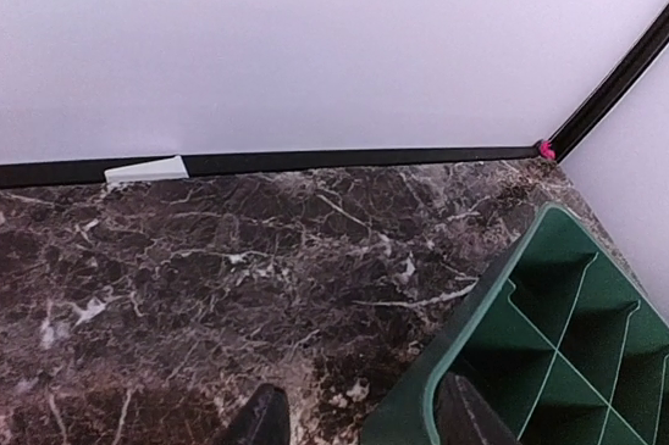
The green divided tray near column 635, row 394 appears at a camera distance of 10.5 in.
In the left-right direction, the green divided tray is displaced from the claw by 9.2 in right.
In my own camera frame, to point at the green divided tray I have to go down.
